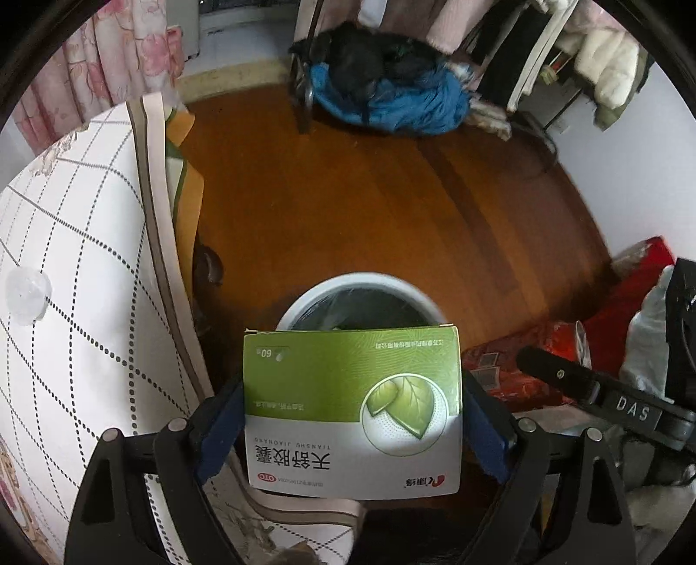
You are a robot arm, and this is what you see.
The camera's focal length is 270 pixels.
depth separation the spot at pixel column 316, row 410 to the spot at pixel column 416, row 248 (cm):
60.5
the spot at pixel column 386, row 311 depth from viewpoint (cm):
40.2
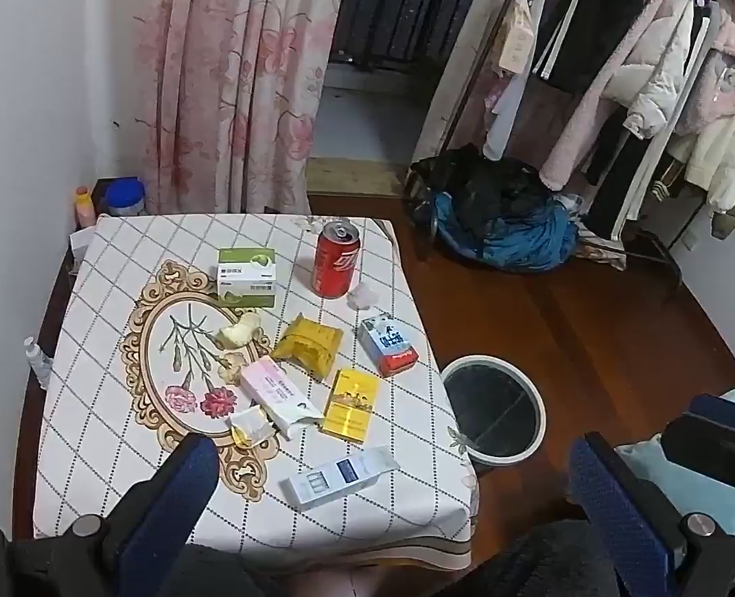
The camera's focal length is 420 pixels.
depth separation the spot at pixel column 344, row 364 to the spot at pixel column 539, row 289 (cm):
94.1
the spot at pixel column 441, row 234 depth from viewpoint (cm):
142.5
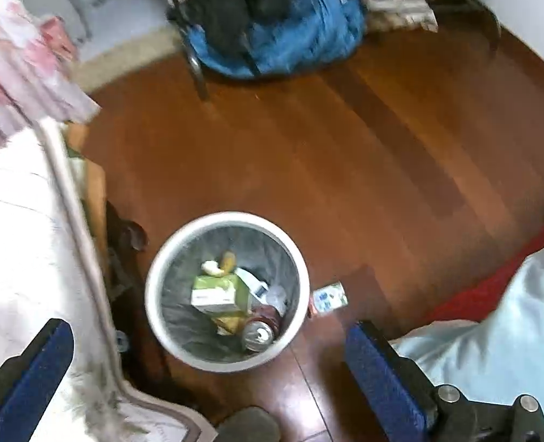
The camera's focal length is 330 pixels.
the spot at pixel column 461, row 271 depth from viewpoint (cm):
72.8
